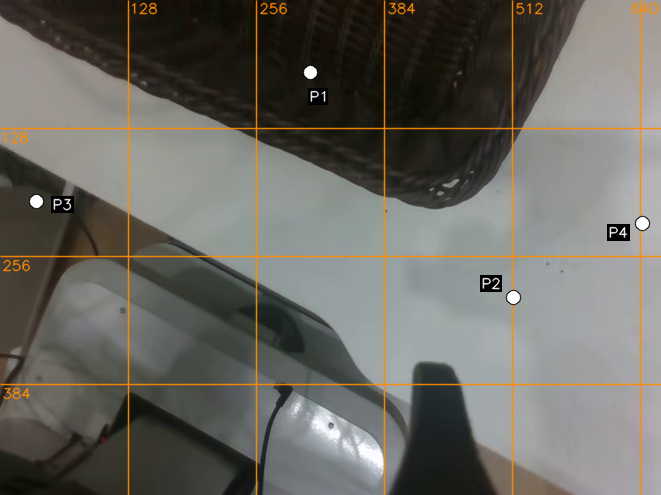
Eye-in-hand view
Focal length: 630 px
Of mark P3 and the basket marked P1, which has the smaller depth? basket marked P1
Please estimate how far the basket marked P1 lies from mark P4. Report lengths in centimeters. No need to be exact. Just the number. 22
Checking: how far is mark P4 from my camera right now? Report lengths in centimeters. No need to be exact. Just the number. 38
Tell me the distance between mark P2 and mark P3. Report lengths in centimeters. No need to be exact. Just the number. 119
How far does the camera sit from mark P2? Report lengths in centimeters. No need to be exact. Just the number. 40
